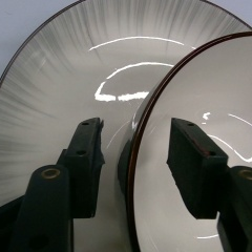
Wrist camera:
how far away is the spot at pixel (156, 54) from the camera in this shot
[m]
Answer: It's 0.218 metres away.
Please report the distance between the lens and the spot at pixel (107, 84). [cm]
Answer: Looks like 20.6 centimetres.
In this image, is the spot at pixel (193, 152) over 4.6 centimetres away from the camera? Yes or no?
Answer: yes
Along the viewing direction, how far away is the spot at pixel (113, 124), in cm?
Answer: 20.1 centimetres from the camera.
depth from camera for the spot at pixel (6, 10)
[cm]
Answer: Somewhere near 19.6 centimetres.
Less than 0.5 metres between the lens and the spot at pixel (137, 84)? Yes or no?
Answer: yes
